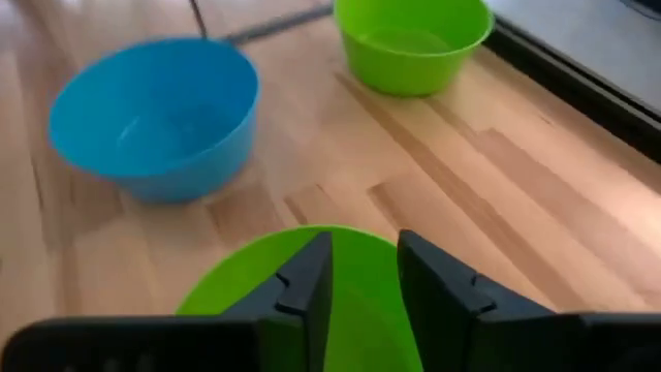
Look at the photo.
With the camera unmoved, the horizontal direction the blue bowl at column 152, row 113 must move in to be centred is right.
Left/right direction to push the blue bowl at column 152, row 113 to the green bowl at column 411, row 37: right.
Vertical direction in the photo, the blue bowl at column 152, row 113 to the green bowl at column 411, row 37: up.
